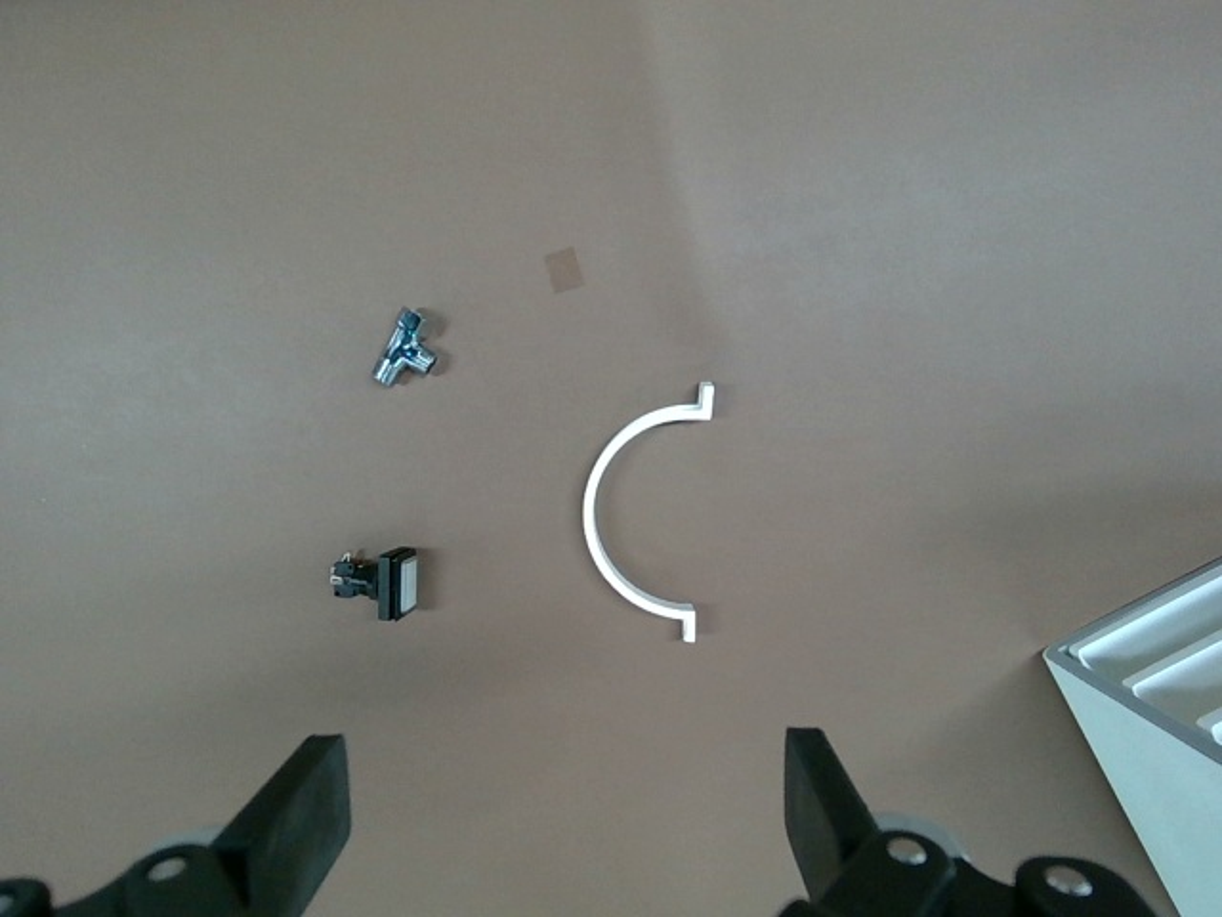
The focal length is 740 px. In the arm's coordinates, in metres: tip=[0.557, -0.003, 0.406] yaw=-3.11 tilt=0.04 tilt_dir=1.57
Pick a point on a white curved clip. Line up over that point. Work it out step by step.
White curved clip: at (680, 411)
Going straight down, the gripper lands at: (604, 479)
Gap right in the picture ~ 0.058 m
Gap up in the picture ~ 0.052 m
Picture right, in the arm's axes = (cos(yaw), sin(yaw)) = (cos(-3.11), sin(-3.11)) = (-1.000, -0.032)
Picture up, in the arm's axes = (-sin(yaw), cos(yaw)) = (0.032, -1.000)
Move = gap right * picture right + gap up * picture up = 0.058 * (-1.000, -0.032) + 0.052 * (0.032, -1.000) = (-0.056, -0.054) m
Goal = tip + move = (0.557, -0.003) + (-0.056, -0.054) = (0.501, -0.057) m
Length of the move = sqrt((-0.056)**2 + (-0.054)**2) = 0.078 m
Already lined up (within 0.02 m)? 0.078 >= 0.02, so no
